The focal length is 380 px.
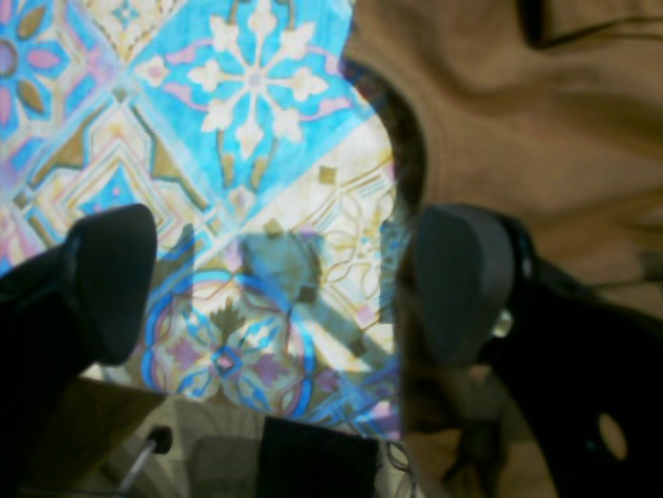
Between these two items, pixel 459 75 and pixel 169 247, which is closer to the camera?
pixel 459 75

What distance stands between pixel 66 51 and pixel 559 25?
209 millimetres

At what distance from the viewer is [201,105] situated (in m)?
0.164

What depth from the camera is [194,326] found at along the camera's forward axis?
0.584ft

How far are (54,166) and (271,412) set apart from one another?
16.1 cm

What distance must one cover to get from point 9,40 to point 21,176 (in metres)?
0.065

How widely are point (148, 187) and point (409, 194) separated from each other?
120mm

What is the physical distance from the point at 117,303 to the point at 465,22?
15.2 centimetres

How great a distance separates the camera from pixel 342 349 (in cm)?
17.4

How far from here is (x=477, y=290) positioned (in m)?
0.070

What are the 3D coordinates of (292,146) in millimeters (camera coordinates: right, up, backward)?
(-17, 45, -164)

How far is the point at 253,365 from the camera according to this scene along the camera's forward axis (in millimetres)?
178

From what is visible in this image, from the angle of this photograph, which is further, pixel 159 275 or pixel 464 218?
pixel 159 275

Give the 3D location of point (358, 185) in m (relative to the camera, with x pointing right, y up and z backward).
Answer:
(0.011, 0.028, -0.164)

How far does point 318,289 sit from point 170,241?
7.4cm

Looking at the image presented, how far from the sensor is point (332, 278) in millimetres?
170

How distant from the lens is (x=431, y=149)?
5.45 inches

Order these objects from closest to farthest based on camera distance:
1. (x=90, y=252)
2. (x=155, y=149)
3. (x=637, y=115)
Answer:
(x=90, y=252) < (x=637, y=115) < (x=155, y=149)

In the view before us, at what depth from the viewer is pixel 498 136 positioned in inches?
5.91

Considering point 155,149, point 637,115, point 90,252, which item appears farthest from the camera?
point 155,149

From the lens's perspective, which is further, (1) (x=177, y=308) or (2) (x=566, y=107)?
(1) (x=177, y=308)

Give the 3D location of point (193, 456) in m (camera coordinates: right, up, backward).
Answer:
(-0.388, -0.583, -1.015)

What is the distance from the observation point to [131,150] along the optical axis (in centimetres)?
16.9
